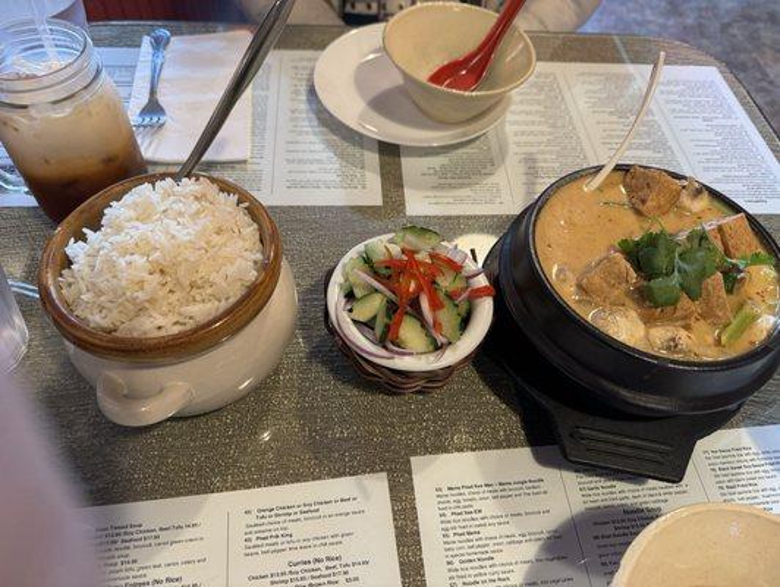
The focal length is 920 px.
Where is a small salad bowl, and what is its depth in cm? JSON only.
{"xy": [418, 322], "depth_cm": 53.1}
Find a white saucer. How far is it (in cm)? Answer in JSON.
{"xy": [384, 96], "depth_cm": 76.2}
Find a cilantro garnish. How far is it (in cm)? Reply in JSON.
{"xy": [683, 264], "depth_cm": 55.2}
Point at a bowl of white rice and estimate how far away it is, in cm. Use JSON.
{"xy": [170, 294], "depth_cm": 49.4}
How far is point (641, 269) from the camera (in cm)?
56.9
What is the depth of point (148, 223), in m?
0.511
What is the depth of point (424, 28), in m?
0.750
